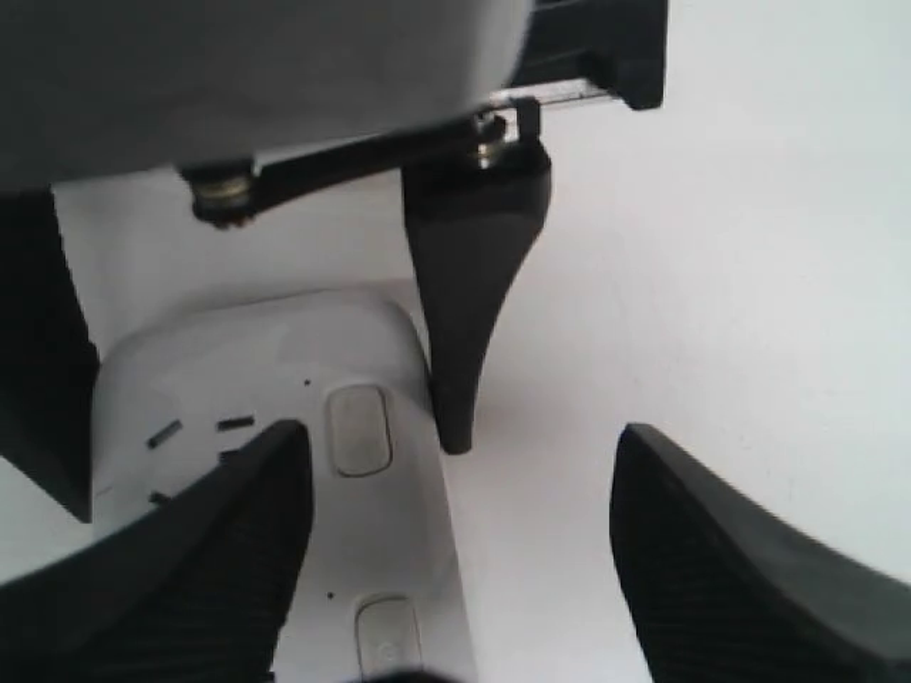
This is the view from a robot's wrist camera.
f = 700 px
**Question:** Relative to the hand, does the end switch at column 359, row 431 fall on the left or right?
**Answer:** left

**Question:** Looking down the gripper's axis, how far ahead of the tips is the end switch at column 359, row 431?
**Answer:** ~1.2 inches

